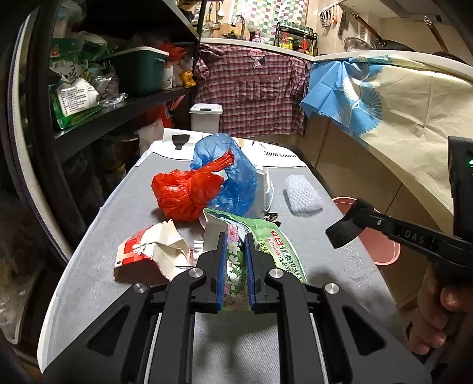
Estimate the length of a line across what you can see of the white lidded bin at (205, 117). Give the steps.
Physical size ≈ 17.5 cm
Edges: (190, 116), (220, 119)
Size in pixels = √((220 - 190)² + (119 - 116)²) = 30 px
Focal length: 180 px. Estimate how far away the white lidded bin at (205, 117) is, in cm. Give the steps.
Depth = focal length · physical size / size in pixels = 180 · 17.5 / 30 = 105.0 cm
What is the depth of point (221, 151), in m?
0.246
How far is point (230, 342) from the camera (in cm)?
14.1
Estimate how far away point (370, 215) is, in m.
0.152
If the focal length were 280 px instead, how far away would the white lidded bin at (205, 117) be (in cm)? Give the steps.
Depth = focal length · physical size / size in pixels = 280 · 17.5 / 30 = 163.3 cm
